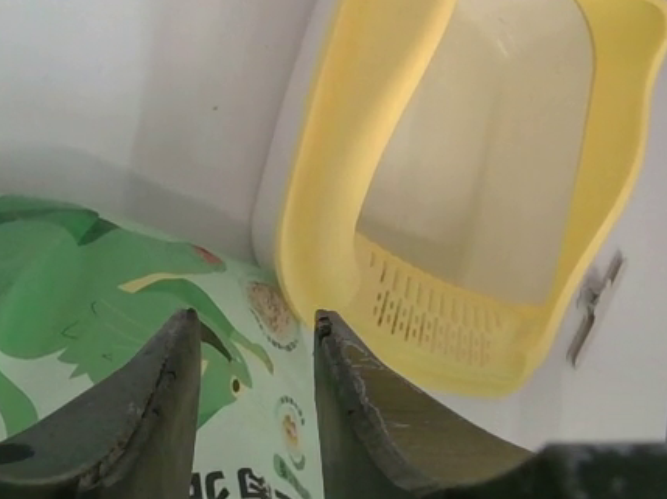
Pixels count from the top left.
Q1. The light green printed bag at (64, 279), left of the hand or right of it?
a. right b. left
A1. b.

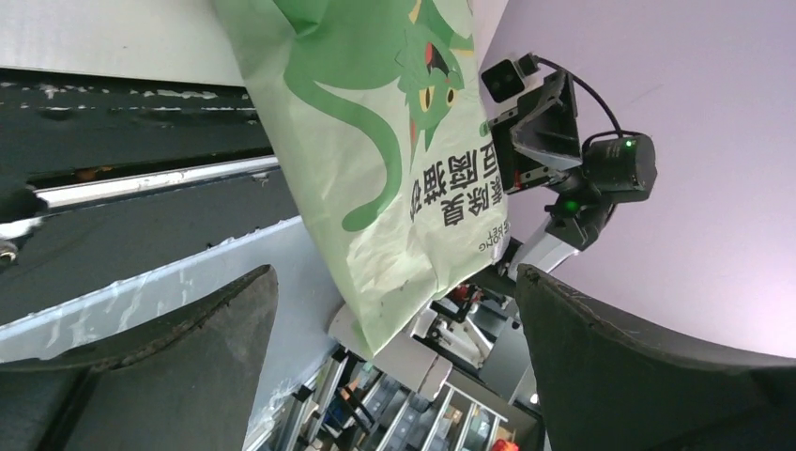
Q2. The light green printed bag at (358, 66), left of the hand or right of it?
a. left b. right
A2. a.

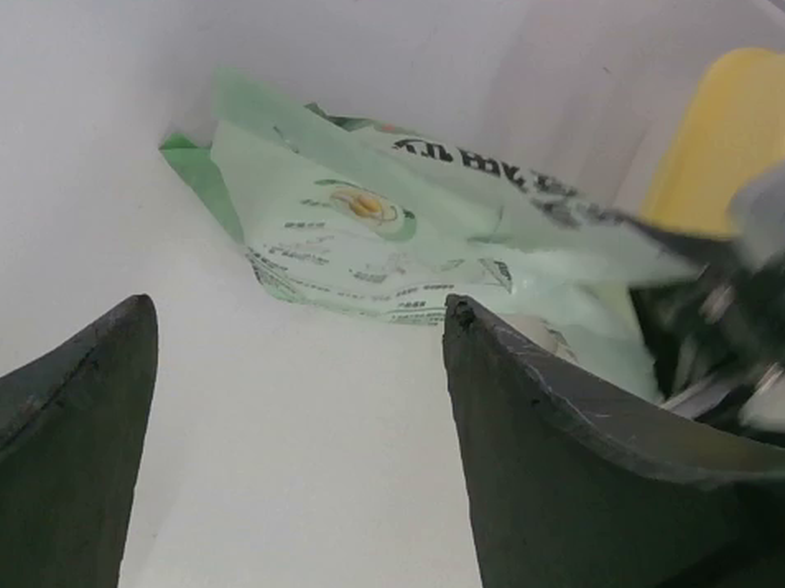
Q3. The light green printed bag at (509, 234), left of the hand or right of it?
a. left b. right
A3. b.

